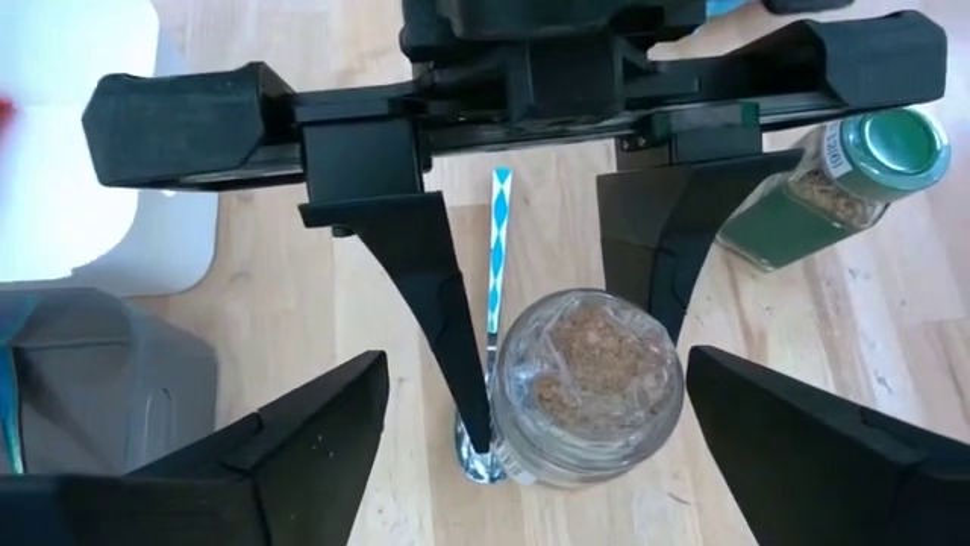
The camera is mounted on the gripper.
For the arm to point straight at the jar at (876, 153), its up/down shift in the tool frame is 3.5 cm up.
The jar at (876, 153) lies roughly 18.5 cm from the fingertips.
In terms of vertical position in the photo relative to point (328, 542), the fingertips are further up.
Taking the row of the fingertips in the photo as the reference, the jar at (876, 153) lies above it.
